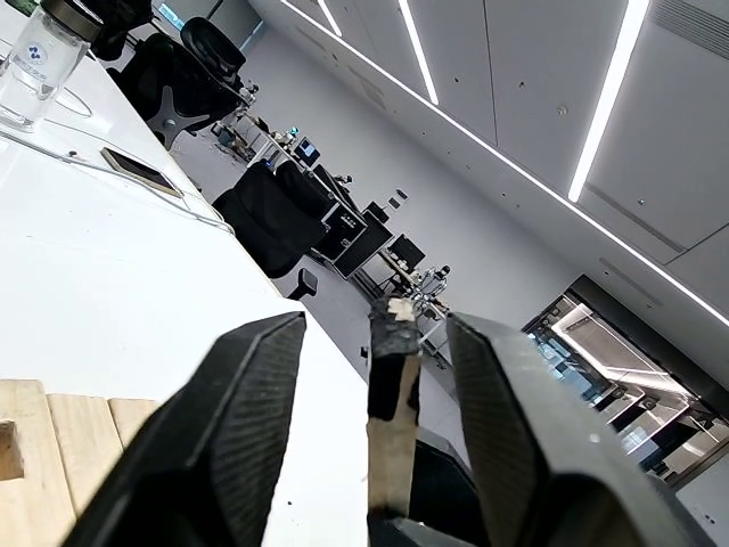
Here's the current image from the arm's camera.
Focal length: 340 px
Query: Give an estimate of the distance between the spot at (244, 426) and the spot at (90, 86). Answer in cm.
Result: Approximately 115.4 centimetres.
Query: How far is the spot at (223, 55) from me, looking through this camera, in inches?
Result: Looks like 57.5 inches.
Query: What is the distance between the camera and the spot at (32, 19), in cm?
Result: Around 42.5 centimetres.
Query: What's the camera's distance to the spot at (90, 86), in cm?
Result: 83.6 centimetres from the camera.
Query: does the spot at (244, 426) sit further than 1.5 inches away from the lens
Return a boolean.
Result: true
